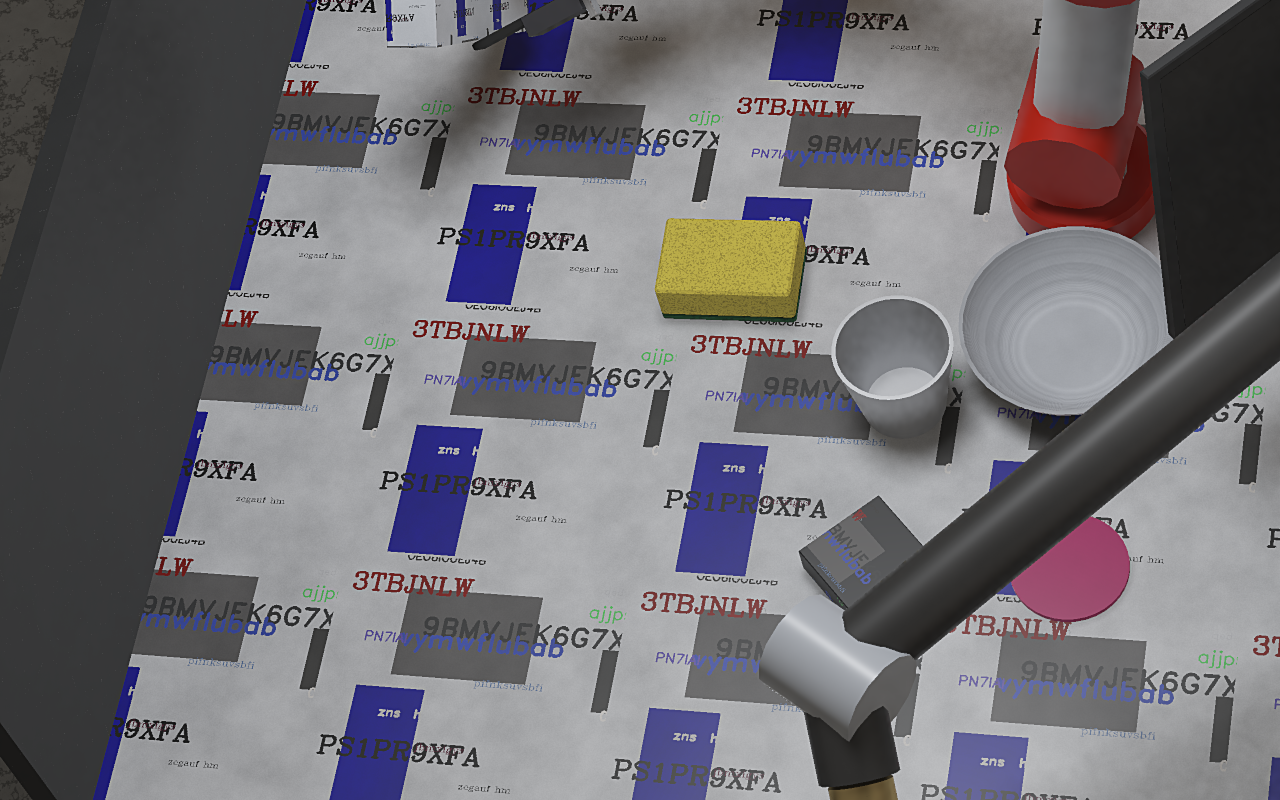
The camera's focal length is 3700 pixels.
> Distance of the cup near (x=896, y=363) from the lens? Use a full sentence.
As far as I can tell, the cup near (x=896, y=363) is 2.7 m from the camera.
> Say the depth of the coaster near (x=1077, y=575). Use a full sentence.
Measured from the camera, the coaster near (x=1077, y=575) is 2.6 m away.
> So how far away from us is the spot at pixel (x=493, y=290) in this picture? Use a full sentence.
From the viewpoint of this photo, the spot at pixel (x=493, y=290) is 2.9 m away.
> Let me know the depth of the sponge near (x=731, y=270). Use a full sentence.
Along the camera's viewing axis, the sponge near (x=731, y=270) is 2.8 m out.
